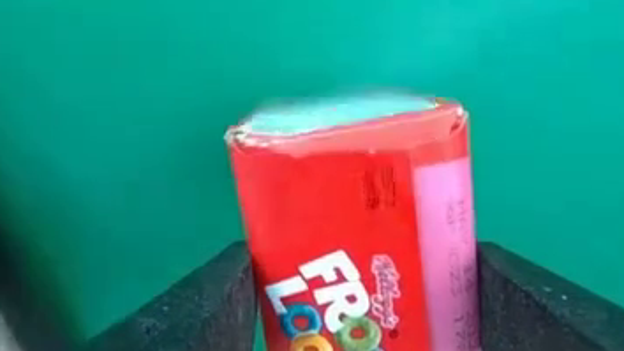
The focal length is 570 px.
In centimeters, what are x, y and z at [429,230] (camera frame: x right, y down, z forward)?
(1.9, 0.9, 9.3)

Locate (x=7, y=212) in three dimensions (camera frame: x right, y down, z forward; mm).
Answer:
(-133, 16, 248)

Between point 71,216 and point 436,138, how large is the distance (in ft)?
0.672

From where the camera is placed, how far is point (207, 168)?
9.91 inches

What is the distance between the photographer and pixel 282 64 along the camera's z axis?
0.243m

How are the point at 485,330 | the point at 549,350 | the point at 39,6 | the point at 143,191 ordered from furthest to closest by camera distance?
the point at 143,191
the point at 39,6
the point at 485,330
the point at 549,350

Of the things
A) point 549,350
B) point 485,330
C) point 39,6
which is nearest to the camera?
point 549,350

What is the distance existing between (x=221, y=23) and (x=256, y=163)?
0.158 m

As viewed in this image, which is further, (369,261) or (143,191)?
(143,191)

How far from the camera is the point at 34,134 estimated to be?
24.0 cm

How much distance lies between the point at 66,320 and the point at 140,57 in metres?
0.127

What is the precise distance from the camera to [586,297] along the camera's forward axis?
0.264ft

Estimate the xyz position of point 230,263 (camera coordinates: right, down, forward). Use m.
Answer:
(-0.013, 0.014, 0.094)

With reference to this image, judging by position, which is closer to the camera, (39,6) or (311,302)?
(311,302)

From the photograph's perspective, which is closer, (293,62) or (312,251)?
(312,251)

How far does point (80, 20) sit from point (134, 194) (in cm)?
7.6

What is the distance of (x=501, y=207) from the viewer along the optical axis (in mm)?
270

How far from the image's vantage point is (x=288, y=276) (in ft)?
0.309

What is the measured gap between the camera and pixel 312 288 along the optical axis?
9.4 cm

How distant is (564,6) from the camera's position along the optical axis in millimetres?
248

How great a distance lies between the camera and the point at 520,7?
0.247 metres

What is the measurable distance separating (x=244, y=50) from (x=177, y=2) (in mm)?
33

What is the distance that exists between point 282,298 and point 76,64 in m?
0.180
